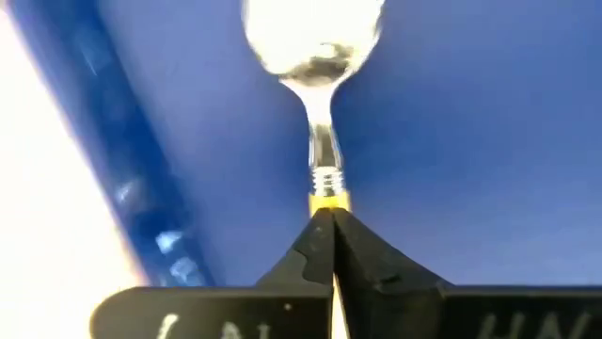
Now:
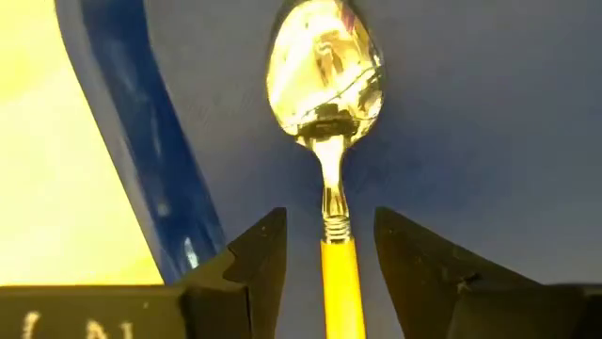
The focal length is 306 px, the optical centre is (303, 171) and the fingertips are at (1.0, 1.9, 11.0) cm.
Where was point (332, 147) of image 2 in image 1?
[319, 91]
